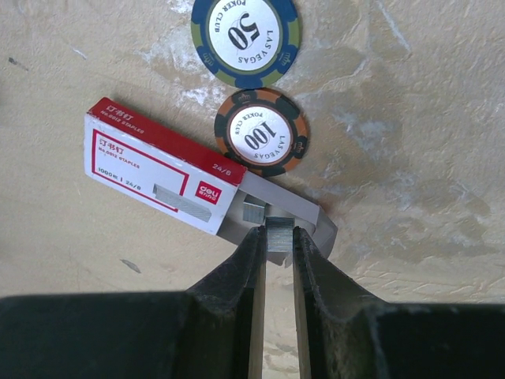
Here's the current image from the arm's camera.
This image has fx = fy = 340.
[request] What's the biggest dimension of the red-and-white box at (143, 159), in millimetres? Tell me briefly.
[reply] around 67 millimeters
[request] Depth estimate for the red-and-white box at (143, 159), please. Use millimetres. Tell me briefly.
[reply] It's about 143 millimeters away.
